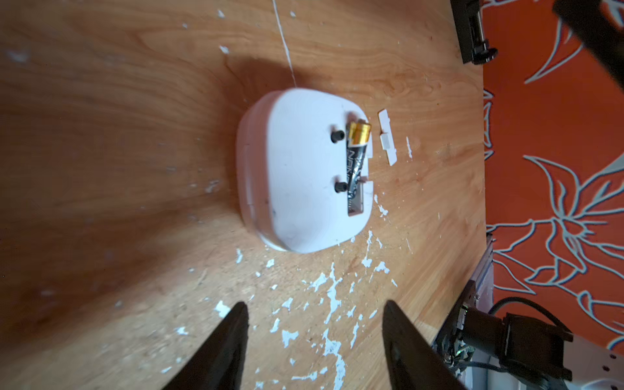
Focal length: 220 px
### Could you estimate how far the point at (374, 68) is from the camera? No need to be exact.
About 22 cm

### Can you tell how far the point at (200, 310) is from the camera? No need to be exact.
About 12 cm

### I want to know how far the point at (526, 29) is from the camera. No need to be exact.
About 49 cm

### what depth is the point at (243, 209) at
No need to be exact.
About 13 cm

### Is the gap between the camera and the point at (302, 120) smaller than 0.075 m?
No

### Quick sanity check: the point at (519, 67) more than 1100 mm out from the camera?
No

